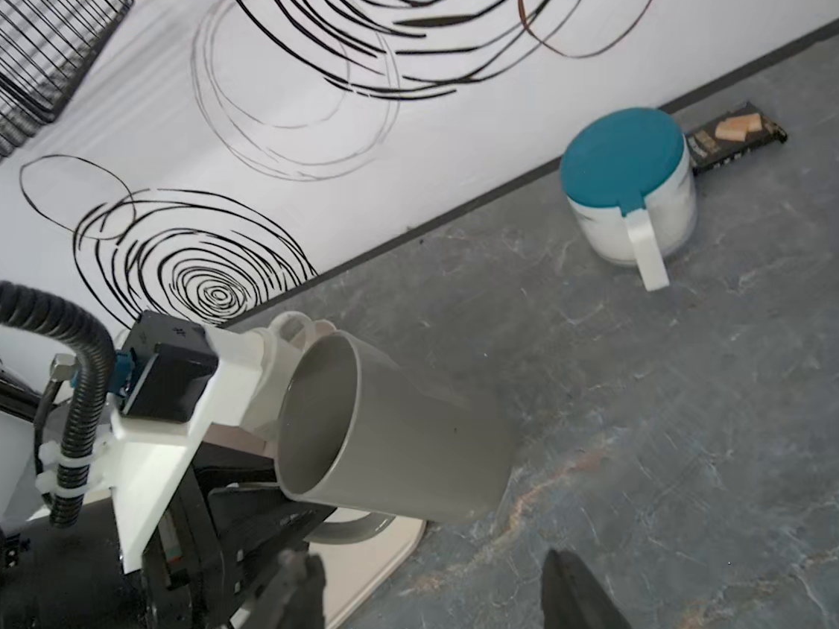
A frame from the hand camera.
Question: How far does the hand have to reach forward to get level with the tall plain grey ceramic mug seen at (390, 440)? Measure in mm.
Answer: Roughly 122 millimeters ahead of the tips.

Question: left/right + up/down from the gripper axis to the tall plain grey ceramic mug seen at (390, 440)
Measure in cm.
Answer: Move 1.7 centimeters left and 8.0 centimeters down.

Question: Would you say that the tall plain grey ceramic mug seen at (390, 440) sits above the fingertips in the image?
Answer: Yes.

